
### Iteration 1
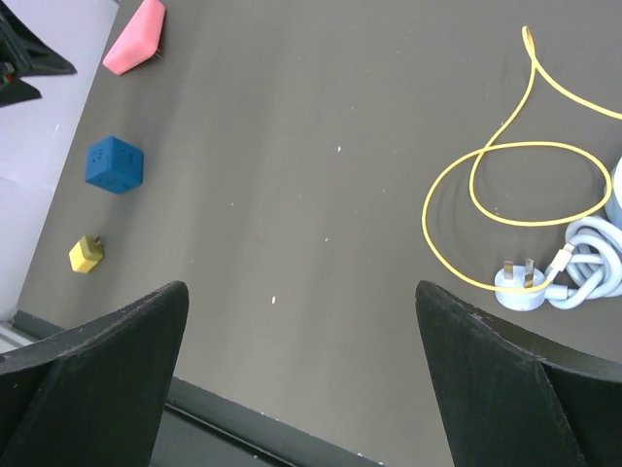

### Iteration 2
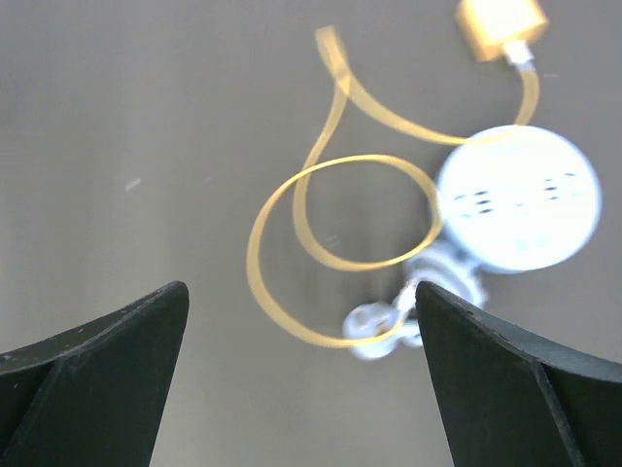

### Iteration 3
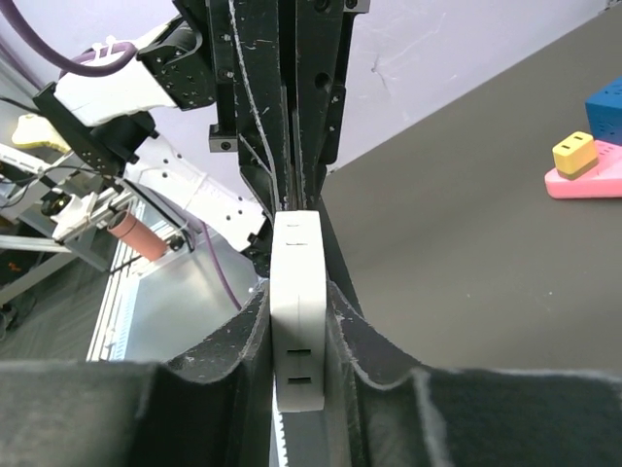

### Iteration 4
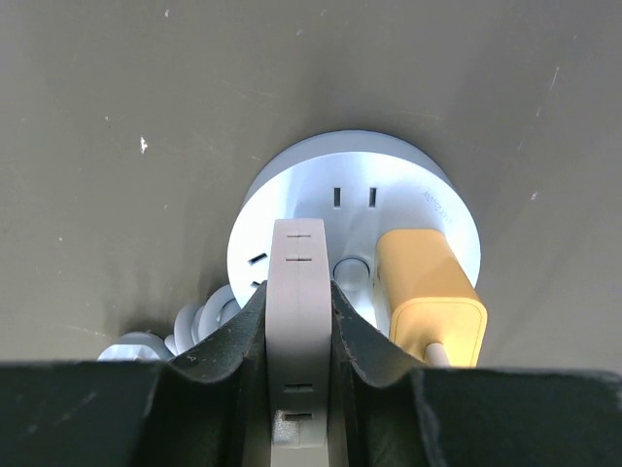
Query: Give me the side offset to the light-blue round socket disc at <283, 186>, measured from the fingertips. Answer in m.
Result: left 0.006 metres
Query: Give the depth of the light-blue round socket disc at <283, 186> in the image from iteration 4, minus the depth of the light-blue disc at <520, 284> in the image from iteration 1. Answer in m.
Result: -0.160 metres
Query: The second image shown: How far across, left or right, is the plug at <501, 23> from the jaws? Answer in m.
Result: right 0.143 metres
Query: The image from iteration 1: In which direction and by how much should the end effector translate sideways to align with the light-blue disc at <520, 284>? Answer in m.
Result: right 0.168 metres
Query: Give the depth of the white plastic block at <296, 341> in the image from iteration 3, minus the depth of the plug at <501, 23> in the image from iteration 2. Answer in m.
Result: -0.157 metres
